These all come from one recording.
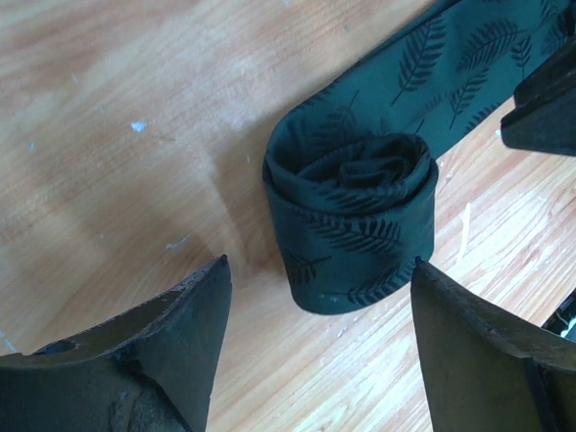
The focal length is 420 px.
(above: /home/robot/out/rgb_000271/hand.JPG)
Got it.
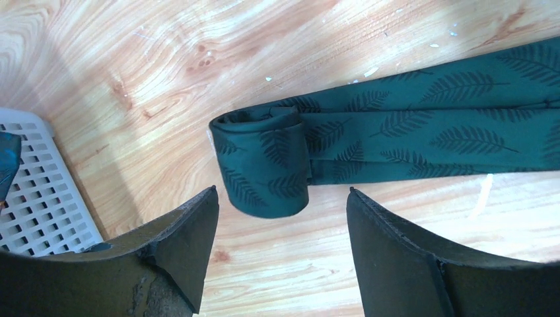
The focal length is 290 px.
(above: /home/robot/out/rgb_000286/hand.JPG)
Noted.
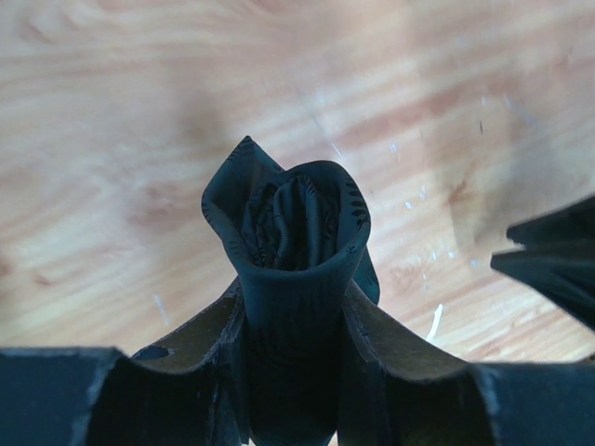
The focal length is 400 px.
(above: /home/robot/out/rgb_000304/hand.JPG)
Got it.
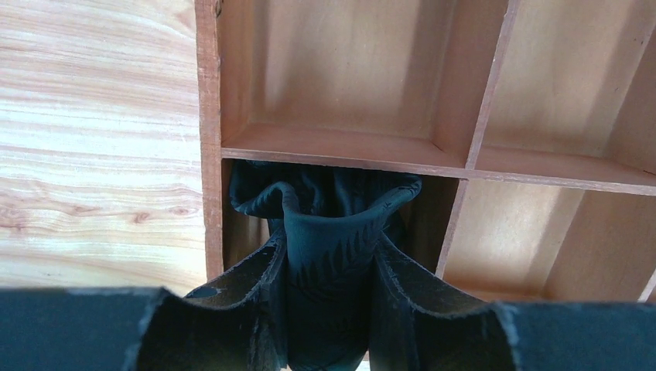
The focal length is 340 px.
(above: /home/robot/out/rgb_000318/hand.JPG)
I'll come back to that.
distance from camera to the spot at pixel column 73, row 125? approximately 15.3 cm
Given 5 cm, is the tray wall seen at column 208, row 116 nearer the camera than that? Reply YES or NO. NO
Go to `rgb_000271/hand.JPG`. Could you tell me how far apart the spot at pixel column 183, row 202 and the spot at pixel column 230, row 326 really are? approximately 5.2 cm
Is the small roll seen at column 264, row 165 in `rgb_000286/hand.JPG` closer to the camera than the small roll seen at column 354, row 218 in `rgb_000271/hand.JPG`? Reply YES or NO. NO
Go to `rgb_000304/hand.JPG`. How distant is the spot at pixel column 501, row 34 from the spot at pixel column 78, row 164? approximately 26.0 cm
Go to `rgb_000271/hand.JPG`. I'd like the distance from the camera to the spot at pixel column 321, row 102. approximately 15.3 cm
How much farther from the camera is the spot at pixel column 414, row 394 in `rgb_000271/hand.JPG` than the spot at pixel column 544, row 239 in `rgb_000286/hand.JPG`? 5.0 cm
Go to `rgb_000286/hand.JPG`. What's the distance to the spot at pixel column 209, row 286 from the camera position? approximately 27.4 cm
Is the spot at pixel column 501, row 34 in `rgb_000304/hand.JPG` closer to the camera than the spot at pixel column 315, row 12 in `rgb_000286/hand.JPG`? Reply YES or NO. NO
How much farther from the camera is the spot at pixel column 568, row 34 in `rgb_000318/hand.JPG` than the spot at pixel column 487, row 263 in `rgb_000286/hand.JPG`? 7.8 cm
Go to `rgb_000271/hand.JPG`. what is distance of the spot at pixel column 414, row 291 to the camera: approximately 13.7 cm
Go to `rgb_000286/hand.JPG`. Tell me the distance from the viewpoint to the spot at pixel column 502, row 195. approximately 17.6 cm
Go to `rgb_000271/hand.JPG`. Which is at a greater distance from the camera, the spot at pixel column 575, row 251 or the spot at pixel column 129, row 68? the spot at pixel column 575, row 251
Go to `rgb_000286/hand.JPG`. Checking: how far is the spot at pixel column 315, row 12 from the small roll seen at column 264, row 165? approximately 10.5 cm
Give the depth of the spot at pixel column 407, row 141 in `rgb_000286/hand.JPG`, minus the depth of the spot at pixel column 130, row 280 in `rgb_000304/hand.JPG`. -5.7 cm
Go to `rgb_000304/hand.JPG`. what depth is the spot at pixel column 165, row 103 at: approximately 21.2 cm
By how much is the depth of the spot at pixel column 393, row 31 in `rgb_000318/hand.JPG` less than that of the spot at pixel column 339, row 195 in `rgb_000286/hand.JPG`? 7.1 cm
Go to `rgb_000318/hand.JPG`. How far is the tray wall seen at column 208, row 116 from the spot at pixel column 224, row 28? approximately 2.9 cm
